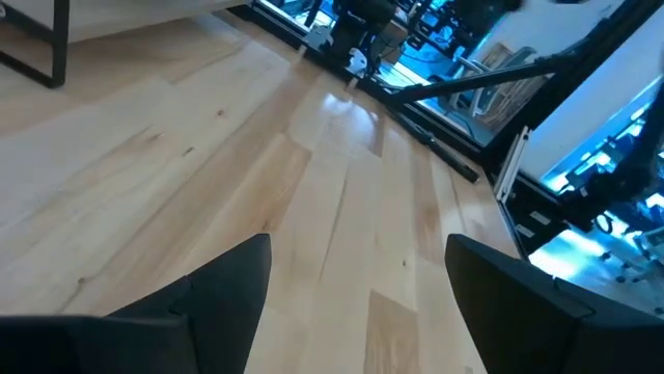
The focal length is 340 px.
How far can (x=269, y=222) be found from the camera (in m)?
0.27

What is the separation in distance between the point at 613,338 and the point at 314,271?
0.21 meters

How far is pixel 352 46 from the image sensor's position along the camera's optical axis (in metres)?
0.60

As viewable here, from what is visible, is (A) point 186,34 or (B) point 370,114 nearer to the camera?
(A) point 186,34

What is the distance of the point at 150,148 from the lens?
257mm

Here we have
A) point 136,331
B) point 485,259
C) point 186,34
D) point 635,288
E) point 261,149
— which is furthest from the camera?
point 635,288

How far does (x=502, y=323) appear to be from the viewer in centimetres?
7.8

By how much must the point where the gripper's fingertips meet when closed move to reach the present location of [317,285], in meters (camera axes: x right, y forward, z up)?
(-0.022, 0.136, -0.050)

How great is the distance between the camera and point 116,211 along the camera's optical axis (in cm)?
20.5

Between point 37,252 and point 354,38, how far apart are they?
0.55 meters

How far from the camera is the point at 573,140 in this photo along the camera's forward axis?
3638 mm

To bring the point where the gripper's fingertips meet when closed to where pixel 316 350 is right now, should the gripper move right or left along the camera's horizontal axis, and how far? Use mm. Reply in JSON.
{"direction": "left", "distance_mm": 21}

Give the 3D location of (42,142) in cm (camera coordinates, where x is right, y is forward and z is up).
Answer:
(-18.6, 21.2, 3.0)

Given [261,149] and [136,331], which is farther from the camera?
[261,149]

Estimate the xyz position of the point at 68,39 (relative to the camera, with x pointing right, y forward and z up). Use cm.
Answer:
(-19.1, 23.9, 10.8)

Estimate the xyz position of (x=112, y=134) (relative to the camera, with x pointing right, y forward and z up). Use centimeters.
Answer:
(-16.4, 24.6, 4.1)

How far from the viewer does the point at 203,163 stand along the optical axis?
0.28 metres

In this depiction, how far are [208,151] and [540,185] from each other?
698 millimetres

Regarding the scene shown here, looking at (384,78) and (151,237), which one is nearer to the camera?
(151,237)

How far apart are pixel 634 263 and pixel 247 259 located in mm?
4723

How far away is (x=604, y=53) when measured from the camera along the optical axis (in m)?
0.53

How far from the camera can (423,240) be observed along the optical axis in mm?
365

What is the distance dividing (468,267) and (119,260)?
0.600ft

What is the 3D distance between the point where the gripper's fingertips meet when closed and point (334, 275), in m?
0.16

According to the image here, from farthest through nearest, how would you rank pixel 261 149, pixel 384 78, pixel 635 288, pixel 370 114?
pixel 635 288 > pixel 384 78 > pixel 370 114 > pixel 261 149

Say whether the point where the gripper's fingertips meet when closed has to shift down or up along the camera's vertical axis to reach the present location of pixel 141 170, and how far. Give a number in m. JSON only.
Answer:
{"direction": "up", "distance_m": 0.033}

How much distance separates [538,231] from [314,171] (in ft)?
1.97
